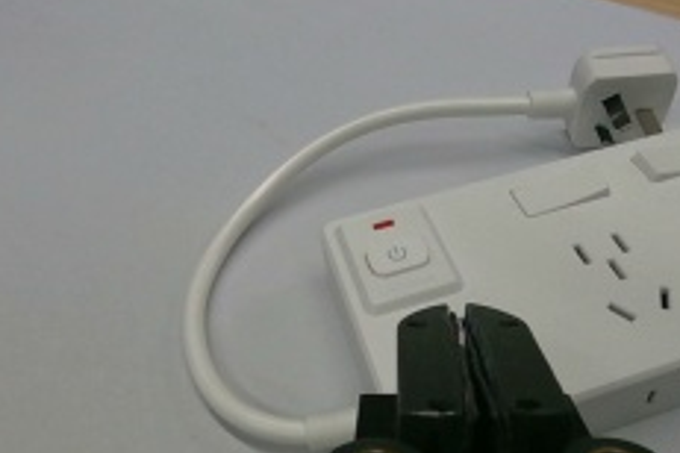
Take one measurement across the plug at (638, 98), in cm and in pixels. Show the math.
Real size ≈ 3.6 cm
Edge pixels: (578, 98), (672, 98)
Apparent size = 672 − 578 = 94 px
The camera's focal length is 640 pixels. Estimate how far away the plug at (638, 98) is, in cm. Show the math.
Distance = focal length × real size ÷ apparent size = 640 × 3.6 ÷ 94 = 24.5 cm
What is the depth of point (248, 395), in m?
0.195
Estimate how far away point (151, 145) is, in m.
0.276
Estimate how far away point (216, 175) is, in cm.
26.1
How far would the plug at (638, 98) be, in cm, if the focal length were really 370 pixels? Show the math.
Distance = focal length × real size ÷ apparent size = 370 × 3.6 ÷ 94 = 14.2 cm
